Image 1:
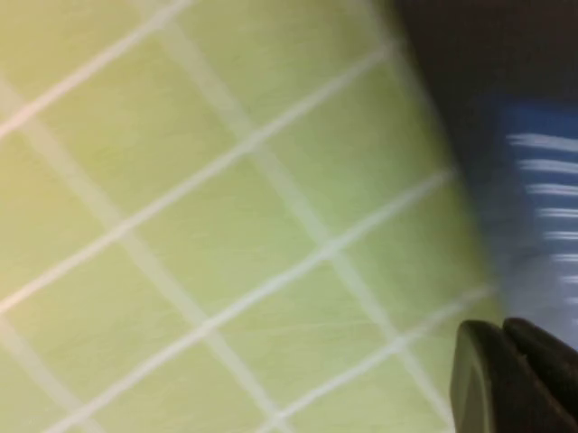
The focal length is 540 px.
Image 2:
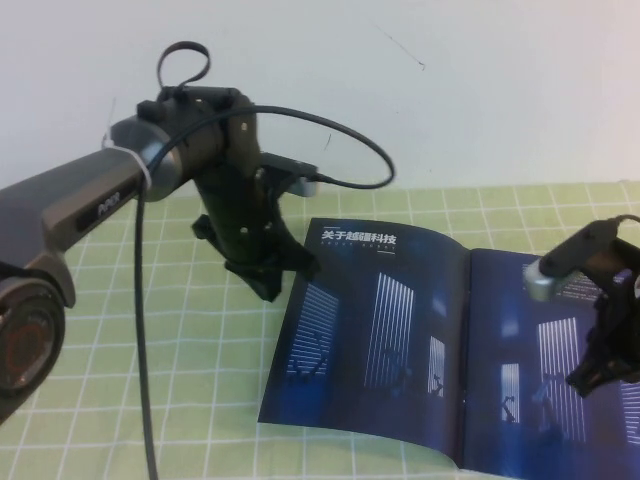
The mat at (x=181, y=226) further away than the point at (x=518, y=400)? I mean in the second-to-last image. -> yes
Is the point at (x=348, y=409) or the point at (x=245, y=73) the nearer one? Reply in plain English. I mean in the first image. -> Between the point at (x=245, y=73) and the point at (x=348, y=409), the nearer to the camera turns out to be the point at (x=245, y=73).
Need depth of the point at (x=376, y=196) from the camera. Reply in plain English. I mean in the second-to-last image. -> The camera's distance to the point at (x=376, y=196) comes out to 19.6 centimeters.
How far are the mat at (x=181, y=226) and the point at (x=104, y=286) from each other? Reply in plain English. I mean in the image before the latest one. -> The straight-line distance between the mat at (x=181, y=226) and the point at (x=104, y=286) is 3.5 centimeters.
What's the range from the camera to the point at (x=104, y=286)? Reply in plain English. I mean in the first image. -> Measured from the camera, the point at (x=104, y=286) is 19.3 centimeters away.
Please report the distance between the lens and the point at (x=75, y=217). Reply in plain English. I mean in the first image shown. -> The point at (x=75, y=217) has a depth from the camera of 18.7 centimeters.
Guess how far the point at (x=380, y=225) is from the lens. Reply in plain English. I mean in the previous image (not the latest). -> The point at (x=380, y=225) appears at a camera distance of 19.9 centimeters.
